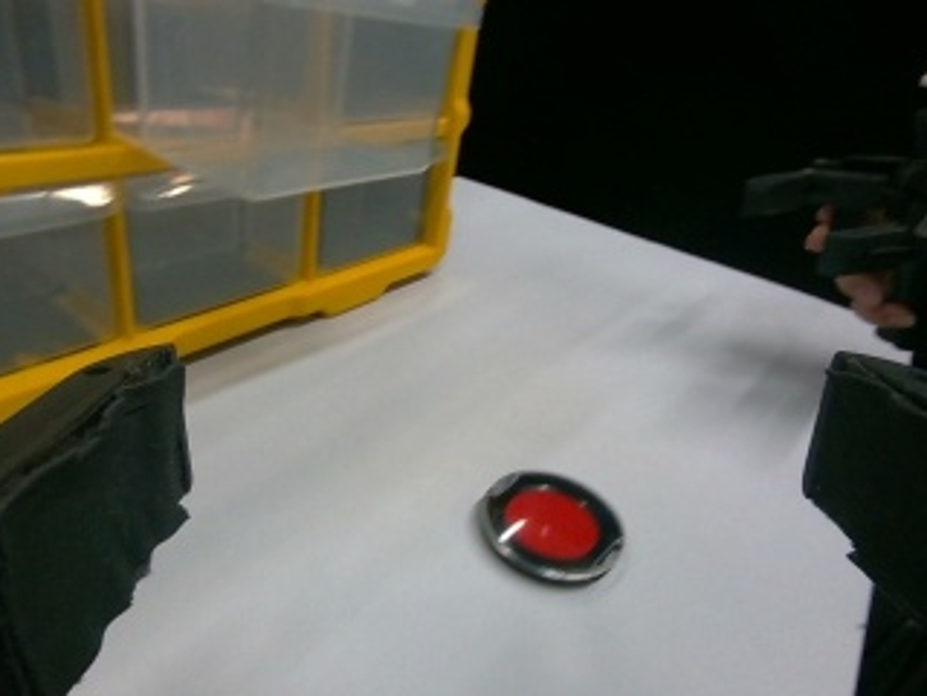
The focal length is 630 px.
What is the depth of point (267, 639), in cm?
21.3
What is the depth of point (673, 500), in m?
0.308
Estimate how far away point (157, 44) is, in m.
0.245
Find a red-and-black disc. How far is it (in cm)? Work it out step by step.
Pixel: (551, 529)
Edges: (484, 495), (611, 558)
Apparent size = sqrt((611 - 484)^2 + (558 - 495)^2) = 142 px
Physical size: about 5.9 cm
Depth = focal length * physical size / apparent size = 630 * 5.9 / 142 = 26.2 cm
